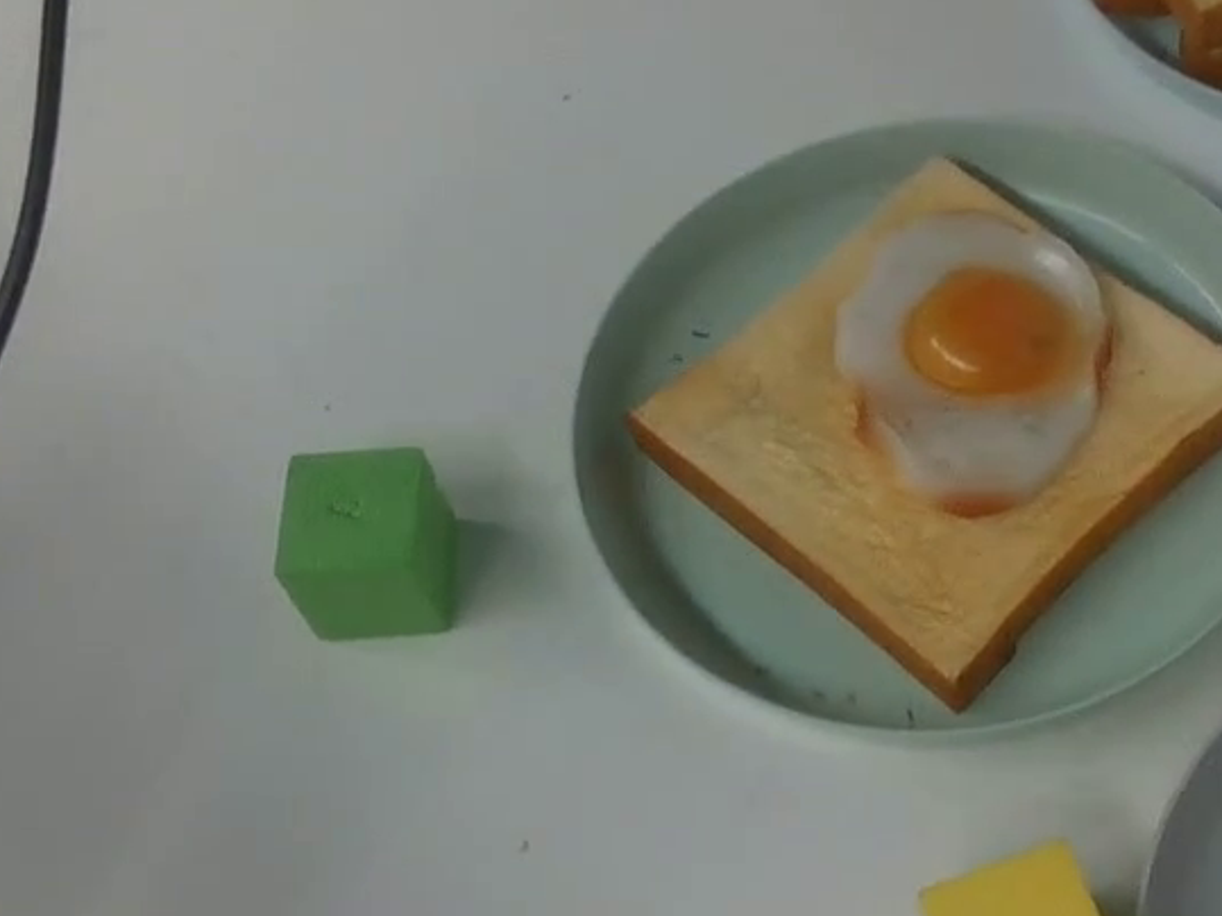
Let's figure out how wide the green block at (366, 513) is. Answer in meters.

0.043m

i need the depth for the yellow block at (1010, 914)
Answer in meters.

0.434m

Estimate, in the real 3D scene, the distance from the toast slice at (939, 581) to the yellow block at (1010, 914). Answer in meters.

0.094m

